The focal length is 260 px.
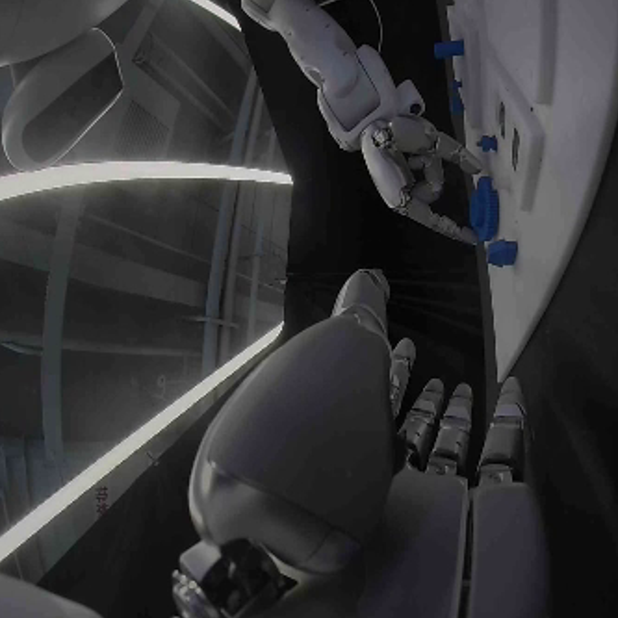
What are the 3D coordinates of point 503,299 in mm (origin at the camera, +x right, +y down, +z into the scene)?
(189, -7, 200)

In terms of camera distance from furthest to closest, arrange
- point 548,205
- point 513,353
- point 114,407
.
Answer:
point 114,407 → point 513,353 → point 548,205

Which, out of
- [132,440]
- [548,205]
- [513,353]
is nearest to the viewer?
[548,205]

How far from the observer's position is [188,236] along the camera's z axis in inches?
84.03

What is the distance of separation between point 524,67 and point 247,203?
2474 millimetres

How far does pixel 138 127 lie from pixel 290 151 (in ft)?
5.187

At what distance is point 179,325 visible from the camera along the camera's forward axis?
6.883 feet

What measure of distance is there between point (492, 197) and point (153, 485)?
1120 mm

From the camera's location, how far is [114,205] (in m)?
1.628

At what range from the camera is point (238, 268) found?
235.2 centimetres

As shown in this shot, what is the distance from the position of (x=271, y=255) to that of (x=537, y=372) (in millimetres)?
2514

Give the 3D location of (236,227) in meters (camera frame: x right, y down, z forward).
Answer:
(-0.690, -0.612, 2.298)

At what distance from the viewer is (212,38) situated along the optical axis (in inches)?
88.23

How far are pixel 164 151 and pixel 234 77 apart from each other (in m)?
1.225

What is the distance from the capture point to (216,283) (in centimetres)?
221.9

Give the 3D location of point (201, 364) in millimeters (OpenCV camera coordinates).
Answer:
(-1017, 417, 2258)

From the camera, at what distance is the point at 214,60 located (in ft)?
7.598

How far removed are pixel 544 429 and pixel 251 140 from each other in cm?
283.5

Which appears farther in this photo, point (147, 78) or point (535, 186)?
point (147, 78)

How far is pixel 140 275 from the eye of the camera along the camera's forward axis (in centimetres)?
182.5

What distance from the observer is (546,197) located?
94 mm

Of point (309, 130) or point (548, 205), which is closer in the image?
point (548, 205)
